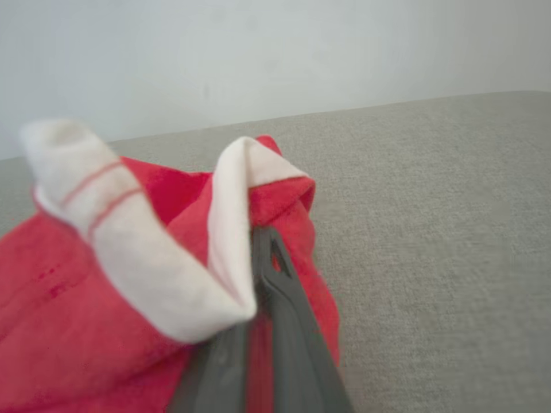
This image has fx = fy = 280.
Question: What is the distance between pixel (255,55) and pixel (454,237), measured point to point in cm? No need to be exact. Return JSON.
Answer: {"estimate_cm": 42}

Question: What is the distance between pixel (330,234) and pixel (495,193), measured point to point in cm? No need to be exact. Return JSON.
Answer: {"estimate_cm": 12}

Question: What is the distance between pixel (151,147) and pixel (202,137), measured point to point in cm? No need to be exact. Return JSON.
Answer: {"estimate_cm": 6}

Question: Pixel (330,234) and pixel (322,80): how much farther off is the second one in cm? No need to be exact. Return JSON.
Answer: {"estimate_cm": 30}

Question: Depth of pixel (202,137) from the viewer in cm? No need to be exact. Return JSON.
Answer: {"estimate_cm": 34}

Question: Pixel (454,237) and pixel (255,55): which is further from the camera? Return JSON.
Answer: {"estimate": "pixel (255,55)"}

